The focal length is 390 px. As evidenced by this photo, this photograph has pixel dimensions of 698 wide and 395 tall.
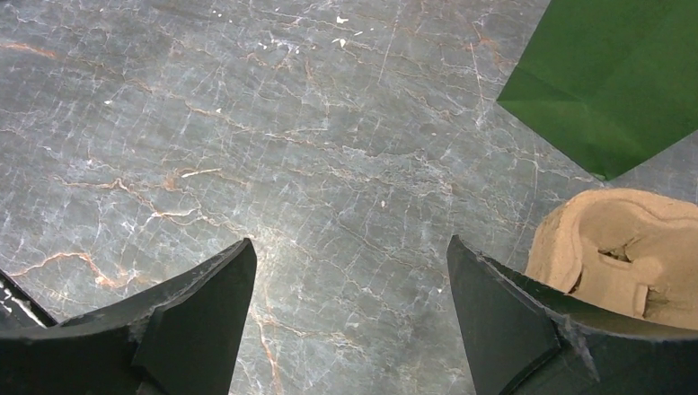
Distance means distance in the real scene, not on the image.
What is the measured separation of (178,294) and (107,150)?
12.35 inches

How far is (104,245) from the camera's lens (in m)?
0.319

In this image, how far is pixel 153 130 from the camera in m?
0.347

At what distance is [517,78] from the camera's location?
29.5cm

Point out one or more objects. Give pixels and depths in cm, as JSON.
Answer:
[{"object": "table", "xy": [246, 122], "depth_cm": 34.3}, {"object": "pulp carrier", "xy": [641, 258], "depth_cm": 24.7}]

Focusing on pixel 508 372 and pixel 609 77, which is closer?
pixel 508 372

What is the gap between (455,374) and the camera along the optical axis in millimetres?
274

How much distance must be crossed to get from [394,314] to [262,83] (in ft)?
0.758

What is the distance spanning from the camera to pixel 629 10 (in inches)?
7.93

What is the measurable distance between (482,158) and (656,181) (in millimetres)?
137

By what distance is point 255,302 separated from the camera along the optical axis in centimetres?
29.7

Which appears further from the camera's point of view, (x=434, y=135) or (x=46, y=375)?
(x=434, y=135)

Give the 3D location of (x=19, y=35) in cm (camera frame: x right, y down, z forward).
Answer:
(-32.5, -16.0, 38.8)

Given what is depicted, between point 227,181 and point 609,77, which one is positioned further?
point 227,181

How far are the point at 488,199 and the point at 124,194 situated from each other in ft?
0.995

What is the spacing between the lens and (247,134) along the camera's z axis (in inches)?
13.37

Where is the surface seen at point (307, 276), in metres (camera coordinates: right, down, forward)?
(-0.032, 0.061, 0.301)

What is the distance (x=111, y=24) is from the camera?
38.4 centimetres
